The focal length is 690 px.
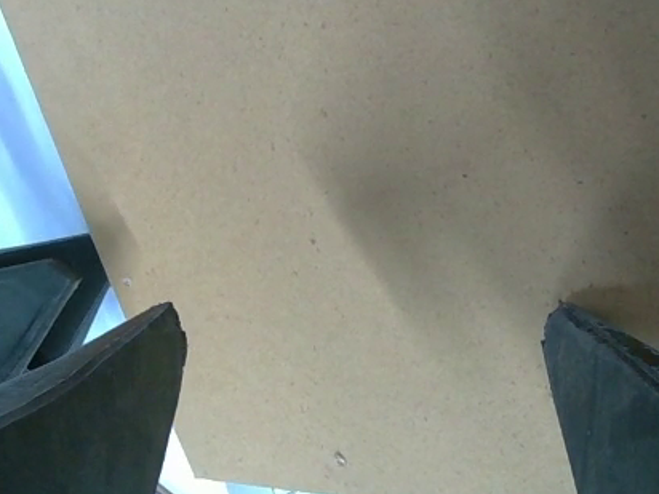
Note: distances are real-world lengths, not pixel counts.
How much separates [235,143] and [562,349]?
11.5 cm

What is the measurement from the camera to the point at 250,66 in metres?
0.191

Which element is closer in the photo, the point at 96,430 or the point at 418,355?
the point at 96,430

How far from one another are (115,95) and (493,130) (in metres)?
0.150

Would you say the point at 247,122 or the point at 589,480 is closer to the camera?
the point at 589,480

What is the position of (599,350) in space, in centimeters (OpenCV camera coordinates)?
(4.5, 1.7, 11.4)

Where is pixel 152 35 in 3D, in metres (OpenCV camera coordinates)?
(-0.055, -0.066, 0.217)

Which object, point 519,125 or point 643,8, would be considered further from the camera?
point 519,125

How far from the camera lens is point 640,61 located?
11.8cm

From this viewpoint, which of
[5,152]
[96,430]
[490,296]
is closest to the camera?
[96,430]

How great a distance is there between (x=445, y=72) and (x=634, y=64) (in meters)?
0.041

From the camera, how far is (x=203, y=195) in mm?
228

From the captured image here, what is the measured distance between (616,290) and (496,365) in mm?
41

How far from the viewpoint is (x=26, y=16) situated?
0.879 feet

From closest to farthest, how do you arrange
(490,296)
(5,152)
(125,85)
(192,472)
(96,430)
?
(96,430) → (490,296) → (125,85) → (192,472) → (5,152)

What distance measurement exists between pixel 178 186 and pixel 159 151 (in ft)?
0.045

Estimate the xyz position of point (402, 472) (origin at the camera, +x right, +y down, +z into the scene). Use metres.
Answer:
(0.023, 0.069, 0.213)

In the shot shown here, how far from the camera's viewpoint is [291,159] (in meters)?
0.192

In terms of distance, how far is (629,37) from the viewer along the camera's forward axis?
118 millimetres

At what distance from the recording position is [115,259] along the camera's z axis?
0.941ft

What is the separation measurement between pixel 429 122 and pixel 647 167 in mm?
50

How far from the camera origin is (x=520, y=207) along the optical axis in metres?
0.147

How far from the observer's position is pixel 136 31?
0.729 ft
